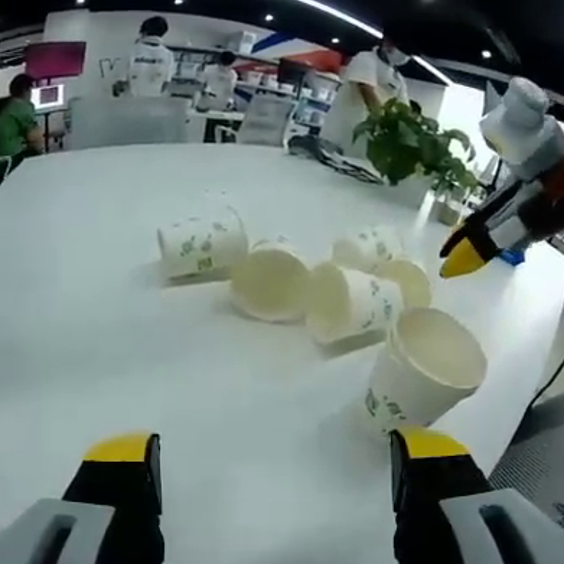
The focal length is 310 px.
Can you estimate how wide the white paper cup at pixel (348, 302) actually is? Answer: 0.058 meters
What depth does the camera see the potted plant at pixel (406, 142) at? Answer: 0.682 meters
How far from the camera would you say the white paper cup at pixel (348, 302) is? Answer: 0.254 meters
